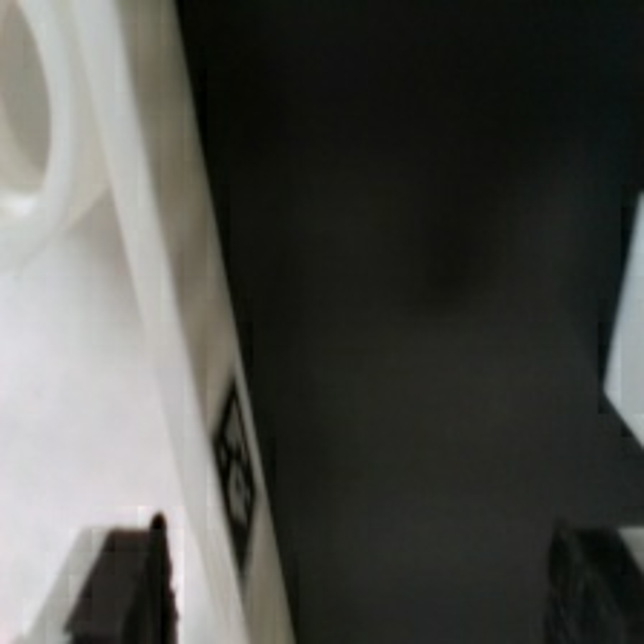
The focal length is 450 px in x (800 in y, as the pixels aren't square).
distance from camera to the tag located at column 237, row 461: 11cm
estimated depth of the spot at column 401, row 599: 13cm
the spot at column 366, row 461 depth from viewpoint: 12cm
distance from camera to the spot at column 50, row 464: 12cm
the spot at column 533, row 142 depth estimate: 10cm
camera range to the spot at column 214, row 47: 10cm
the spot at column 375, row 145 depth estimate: 10cm
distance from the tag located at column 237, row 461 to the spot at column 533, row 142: 8cm
